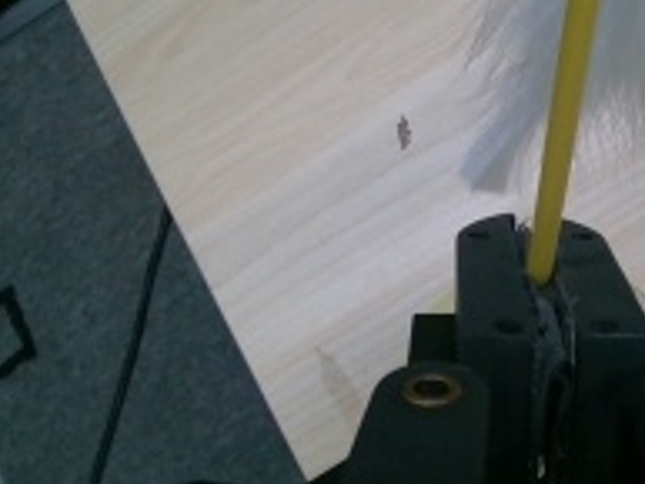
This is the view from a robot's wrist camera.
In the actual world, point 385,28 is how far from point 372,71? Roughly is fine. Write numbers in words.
Two centimetres.

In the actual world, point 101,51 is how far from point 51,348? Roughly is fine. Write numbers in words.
Eighty-two centimetres.

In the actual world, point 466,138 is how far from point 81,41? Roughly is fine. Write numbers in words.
One hundred six centimetres.

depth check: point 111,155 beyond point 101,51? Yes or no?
Yes.

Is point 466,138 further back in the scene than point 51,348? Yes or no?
No.

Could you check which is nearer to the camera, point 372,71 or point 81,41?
Point 372,71.

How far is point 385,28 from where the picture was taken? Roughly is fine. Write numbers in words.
Thirty-four centimetres.

